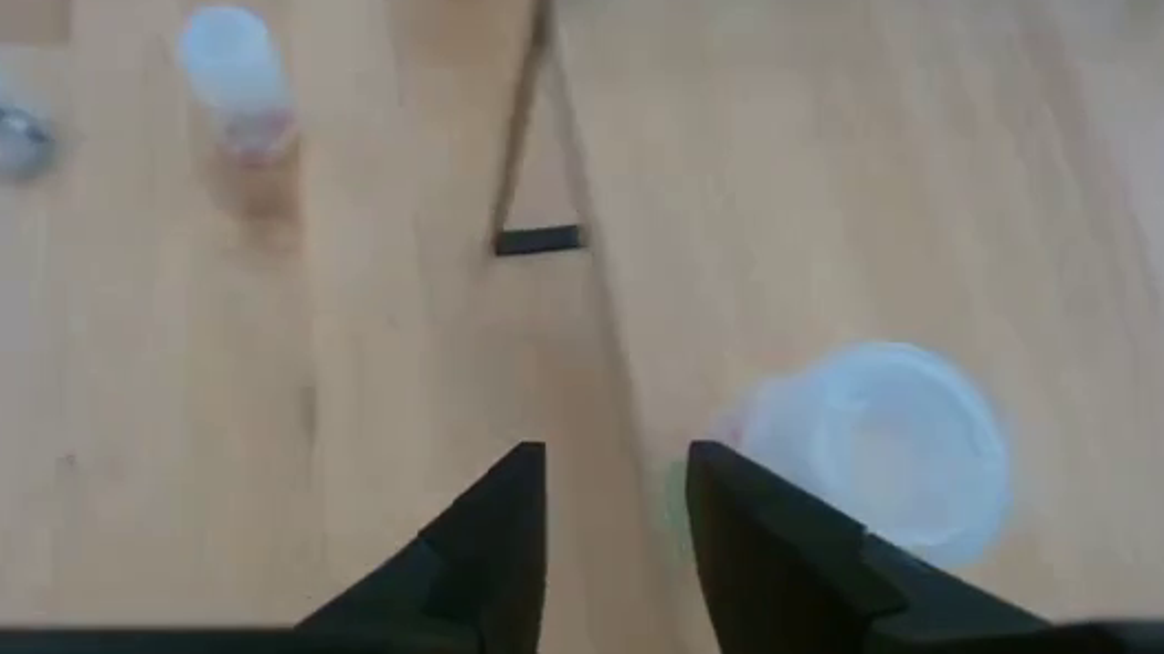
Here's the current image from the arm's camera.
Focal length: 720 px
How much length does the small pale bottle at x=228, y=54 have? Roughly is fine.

64 mm or so.

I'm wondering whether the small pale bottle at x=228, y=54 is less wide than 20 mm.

no

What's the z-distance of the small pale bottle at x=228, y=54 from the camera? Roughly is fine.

Maybe 261 mm.

